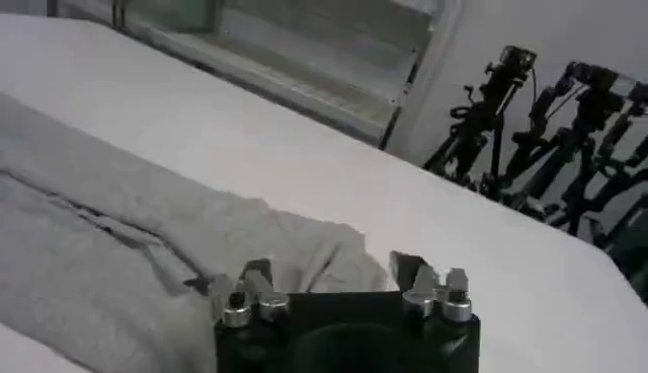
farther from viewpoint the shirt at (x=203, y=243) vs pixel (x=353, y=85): pixel (x=353, y=85)
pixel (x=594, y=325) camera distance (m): 0.38
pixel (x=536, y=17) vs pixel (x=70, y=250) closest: pixel (x=70, y=250)
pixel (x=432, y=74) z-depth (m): 1.36
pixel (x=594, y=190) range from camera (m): 1.29
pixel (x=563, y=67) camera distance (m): 1.27
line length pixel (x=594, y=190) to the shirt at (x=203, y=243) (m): 1.51
